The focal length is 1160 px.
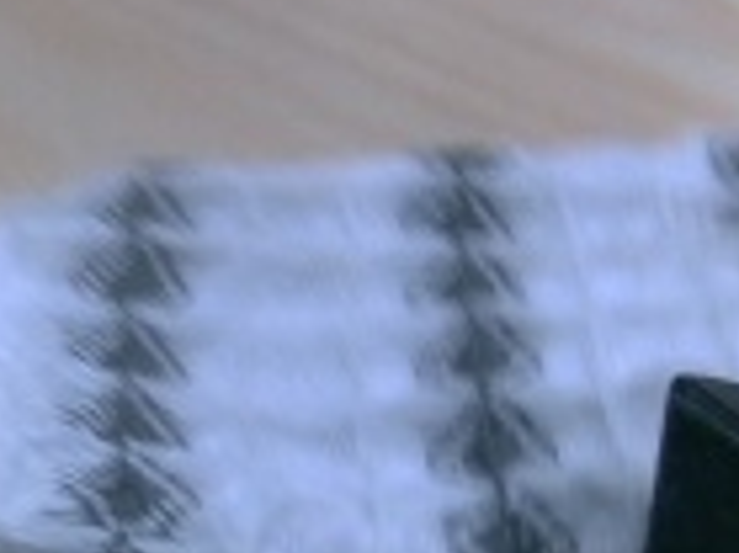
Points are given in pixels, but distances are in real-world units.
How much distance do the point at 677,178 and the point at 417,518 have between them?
2.69 inches

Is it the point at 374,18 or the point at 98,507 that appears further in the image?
the point at 374,18

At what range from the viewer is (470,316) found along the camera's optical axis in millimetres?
126

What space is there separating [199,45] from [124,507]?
8.9 cm

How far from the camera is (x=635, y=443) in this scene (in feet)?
0.38

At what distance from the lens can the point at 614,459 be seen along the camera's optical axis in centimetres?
11.2

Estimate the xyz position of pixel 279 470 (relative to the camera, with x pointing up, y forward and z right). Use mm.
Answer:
(-20, 120, -10)

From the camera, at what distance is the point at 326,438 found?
0.12 metres

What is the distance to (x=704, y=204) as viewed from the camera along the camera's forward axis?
0.484 ft

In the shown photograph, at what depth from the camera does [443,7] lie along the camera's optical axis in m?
0.18

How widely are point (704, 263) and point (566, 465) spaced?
0.129 feet

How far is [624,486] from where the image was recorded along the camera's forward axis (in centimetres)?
11.0

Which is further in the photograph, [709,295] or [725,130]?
[725,130]

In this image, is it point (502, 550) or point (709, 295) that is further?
point (709, 295)

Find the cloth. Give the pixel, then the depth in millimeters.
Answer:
(300, 518), 117 millimeters

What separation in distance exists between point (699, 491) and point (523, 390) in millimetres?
26

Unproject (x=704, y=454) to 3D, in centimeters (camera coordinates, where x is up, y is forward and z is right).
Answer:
(-1.4, 9.3, 2.5)

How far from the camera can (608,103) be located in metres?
0.18
